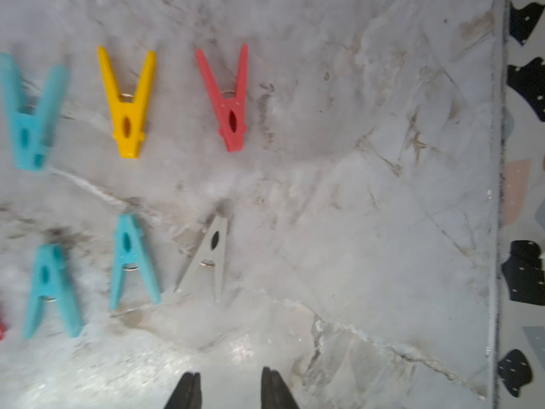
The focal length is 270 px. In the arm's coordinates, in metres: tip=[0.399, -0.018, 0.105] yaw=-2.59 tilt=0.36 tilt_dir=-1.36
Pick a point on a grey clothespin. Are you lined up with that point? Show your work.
Grey clothespin: at (209, 256)
Spot straight below the gripper: (217, 293)
Error right in the picture ~ -0.005 m
Error up in the picture ~ 0.024 m
Picture right, in the arm's axes = (cos(yaw), sin(yaw)) = (cos(-2.59), sin(-2.59)) = (-0.852, -0.524)
Picture up, in the arm's axes = (-sin(yaw), cos(yaw)) = (0.524, -0.852)
Move = error right * picture right + error up * picture up = -0.005 * (-0.852, -0.524) + 0.024 * (0.524, -0.852) = (0.017, -0.018) m
Goal = tip + move = (0.399, -0.018) + (0.017, -0.018) = (0.416, -0.036) m
Distance to move = sqrt(0.017**2 + (-0.018)**2) = 0.025 m
Lined up (within 0.02 m)? 0.025 >= 0.02, so no
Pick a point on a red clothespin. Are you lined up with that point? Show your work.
Red clothespin: at (228, 107)
Spot straight below the gripper: (217, 293)
Error right in the picture ~ 0.006 m
Error up in the picture ~ 0.107 m
Picture right, in the arm's axes = (cos(yaw), sin(yaw)) = (cos(-2.59), sin(-2.59)) = (-0.852, -0.524)
Picture up, in the arm's axes = (-sin(yaw), cos(yaw)) = (0.524, -0.852)
Move = error right * picture right + error up * picture up = 0.006 * (-0.852, -0.524) + 0.107 * (0.524, -0.852) = (0.051, -0.094) m
Goal = tip + move = (0.399, -0.018) + (0.051, -0.094) = (0.450, -0.112) m
Distance to move = sqrt(0.051**2 + (-0.094)**2) = 0.107 m
Lined up (within 0.02 m)? 0.107 >= 0.02, so no
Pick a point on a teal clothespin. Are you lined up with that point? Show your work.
Teal clothespin: at (128, 241)
Spot straight below the gripper: (217, 293)
Error right in the picture ~ -0.053 m
Error up in the picture ~ 0.035 m
Picture right, in the arm's axes = (cos(yaw), sin(yaw)) = (cos(-2.59), sin(-2.59)) = (-0.852, -0.524)
Picture up, in the arm's axes = (-sin(yaw), cos(yaw)) = (0.524, -0.852)
Move = error right * picture right + error up * picture up = -0.053 * (-0.852, -0.524) + 0.035 * (0.524, -0.852) = (0.063, -0.002) m
Goal = tip + move = (0.399, -0.018) + (0.063, -0.002) = (0.462, -0.020) m
Distance to move = sqrt(0.063**2 + (-0.002)**2) = 0.063 m
Lined up (within 0.02 m)? 0.063 >= 0.02, so no
